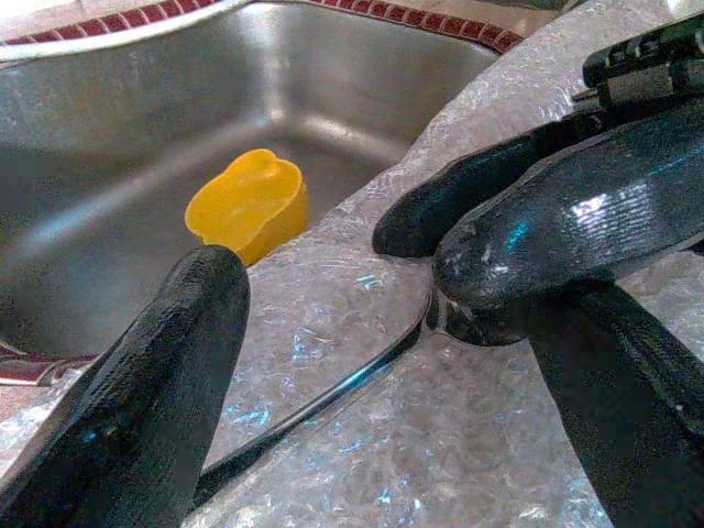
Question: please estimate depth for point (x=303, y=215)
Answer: 38.9 centimetres.

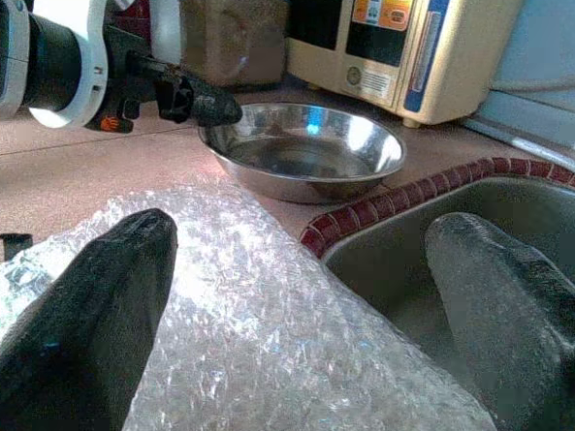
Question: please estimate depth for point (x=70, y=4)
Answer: 20.2 centimetres.

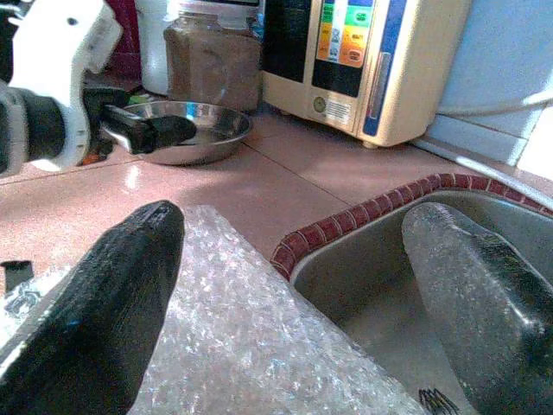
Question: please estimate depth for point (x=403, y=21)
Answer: 33.4 centimetres.

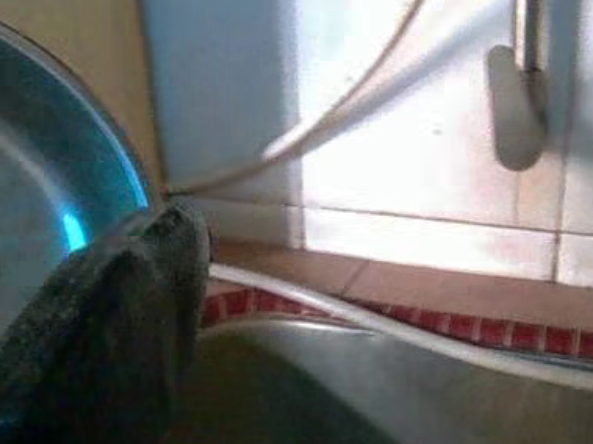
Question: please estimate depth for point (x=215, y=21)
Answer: 46.7 centimetres.

